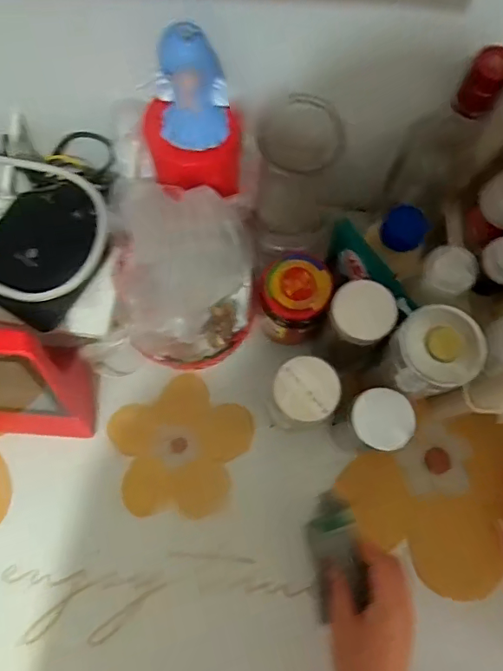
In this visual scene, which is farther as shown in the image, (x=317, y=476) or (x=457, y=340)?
(x=317, y=476)

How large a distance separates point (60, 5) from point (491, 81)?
19.81 inches

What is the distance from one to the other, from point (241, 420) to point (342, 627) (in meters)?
0.227

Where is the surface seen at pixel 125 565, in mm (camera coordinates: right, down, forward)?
(-137, 250, 536)

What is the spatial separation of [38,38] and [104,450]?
495 mm

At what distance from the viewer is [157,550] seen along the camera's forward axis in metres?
0.545

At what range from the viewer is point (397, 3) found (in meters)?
0.429

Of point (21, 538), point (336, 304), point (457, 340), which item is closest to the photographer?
point (457, 340)

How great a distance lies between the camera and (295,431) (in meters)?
0.558

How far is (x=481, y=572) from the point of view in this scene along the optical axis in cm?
53.1

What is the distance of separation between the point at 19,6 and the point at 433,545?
77.4 cm

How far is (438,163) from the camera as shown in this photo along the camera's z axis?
0.484 metres

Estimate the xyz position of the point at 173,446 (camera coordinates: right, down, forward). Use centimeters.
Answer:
(-8.9, 12.6, 56.2)

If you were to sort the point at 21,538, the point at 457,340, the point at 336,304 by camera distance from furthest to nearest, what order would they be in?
1. the point at 21,538
2. the point at 336,304
3. the point at 457,340

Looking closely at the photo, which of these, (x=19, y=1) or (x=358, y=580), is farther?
(x=19, y=1)

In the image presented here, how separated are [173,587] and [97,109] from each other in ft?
1.968

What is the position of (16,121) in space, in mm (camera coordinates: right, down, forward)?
(-242, -220, 508)

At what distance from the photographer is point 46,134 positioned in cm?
64.3

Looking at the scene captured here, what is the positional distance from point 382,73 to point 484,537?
48.8 centimetres

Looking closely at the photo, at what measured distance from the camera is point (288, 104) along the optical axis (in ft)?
1.315

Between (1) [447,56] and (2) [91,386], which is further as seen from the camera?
(2) [91,386]

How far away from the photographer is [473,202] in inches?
19.19

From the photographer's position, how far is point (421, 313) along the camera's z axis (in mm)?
414
